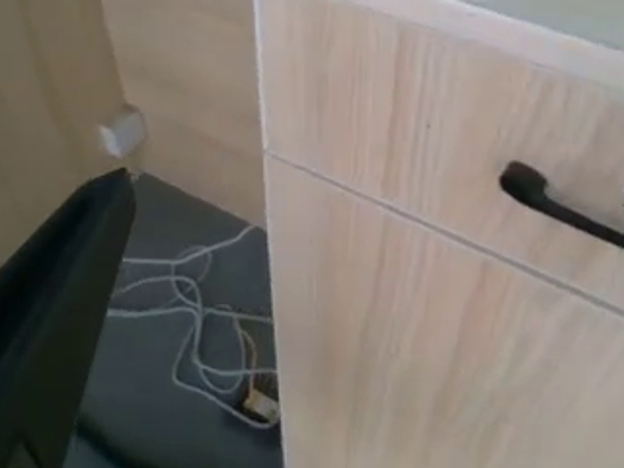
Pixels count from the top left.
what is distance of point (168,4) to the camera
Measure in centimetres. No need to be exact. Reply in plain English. The camera is separated from point (168,4) by 113 cm.
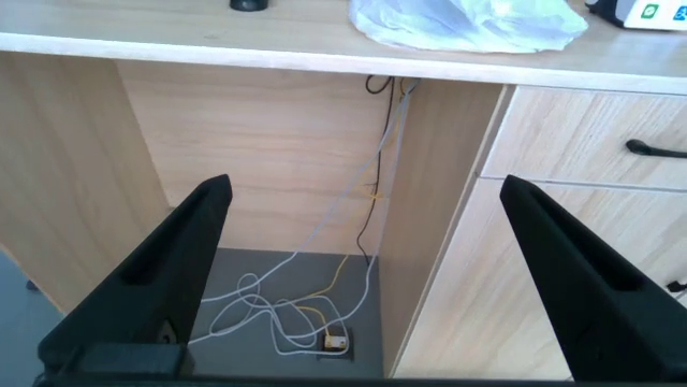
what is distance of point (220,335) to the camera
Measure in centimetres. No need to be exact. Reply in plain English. The camera is separated from point (220,335) by 114 cm.
